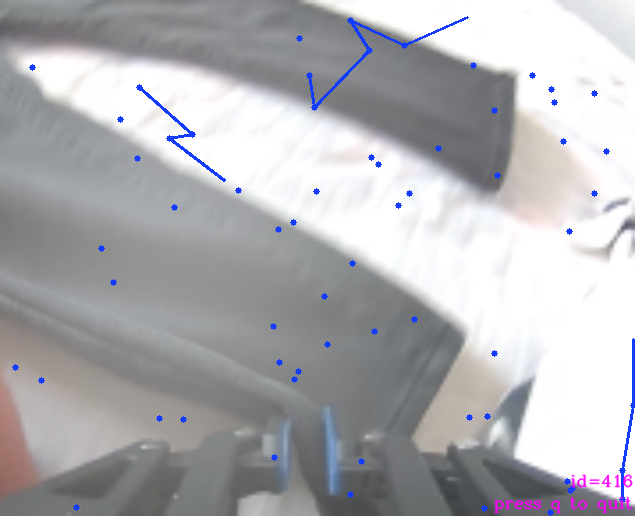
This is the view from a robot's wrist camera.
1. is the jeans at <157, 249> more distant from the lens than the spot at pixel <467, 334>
no
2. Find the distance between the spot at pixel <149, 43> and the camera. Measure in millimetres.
326 millimeters
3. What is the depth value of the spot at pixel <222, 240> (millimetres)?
207 millimeters
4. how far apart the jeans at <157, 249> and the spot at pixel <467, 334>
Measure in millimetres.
190 millimeters
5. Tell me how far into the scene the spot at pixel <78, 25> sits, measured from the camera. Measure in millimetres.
313 millimeters
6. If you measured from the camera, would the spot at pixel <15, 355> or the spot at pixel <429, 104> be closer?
the spot at pixel <15, 355>
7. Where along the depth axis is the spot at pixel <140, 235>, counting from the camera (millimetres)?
202 millimeters
